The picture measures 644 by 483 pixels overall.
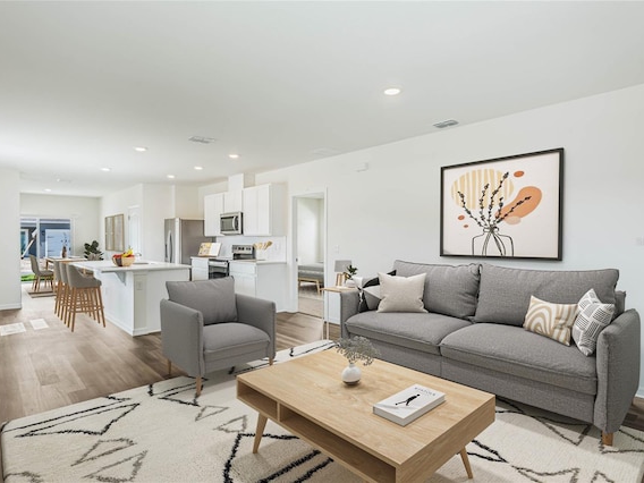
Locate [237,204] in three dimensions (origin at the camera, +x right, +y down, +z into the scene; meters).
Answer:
(-1.56, -0.68, 7.01)

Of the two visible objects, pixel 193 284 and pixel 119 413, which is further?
pixel 193 284

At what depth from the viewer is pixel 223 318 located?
3.66 m

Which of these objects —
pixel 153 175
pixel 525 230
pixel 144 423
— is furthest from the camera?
pixel 153 175

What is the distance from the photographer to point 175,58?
99.8 inches

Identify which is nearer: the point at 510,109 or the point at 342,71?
the point at 342,71

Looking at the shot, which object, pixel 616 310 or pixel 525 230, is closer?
pixel 616 310

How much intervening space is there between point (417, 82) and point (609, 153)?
1727mm

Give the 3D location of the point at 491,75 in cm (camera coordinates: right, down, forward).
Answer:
(125, -123, 286)

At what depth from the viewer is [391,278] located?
391 centimetres

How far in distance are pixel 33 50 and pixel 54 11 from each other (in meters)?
0.58

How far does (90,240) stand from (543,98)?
13.0 meters

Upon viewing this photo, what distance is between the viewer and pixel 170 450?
7.44 ft

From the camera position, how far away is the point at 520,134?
3694 mm

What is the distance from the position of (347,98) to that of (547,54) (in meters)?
1.46

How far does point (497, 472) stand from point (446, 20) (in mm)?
2503

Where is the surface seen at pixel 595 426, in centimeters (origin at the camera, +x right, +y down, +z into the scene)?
(178, 120, 253)

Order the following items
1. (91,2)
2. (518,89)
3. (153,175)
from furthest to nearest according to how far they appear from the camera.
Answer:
(153,175)
(518,89)
(91,2)

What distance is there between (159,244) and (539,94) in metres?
7.89

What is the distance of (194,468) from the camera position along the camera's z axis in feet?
6.88

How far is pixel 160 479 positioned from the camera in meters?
2.00

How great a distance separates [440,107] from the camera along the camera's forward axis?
3.51 meters

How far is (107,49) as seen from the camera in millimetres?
2391
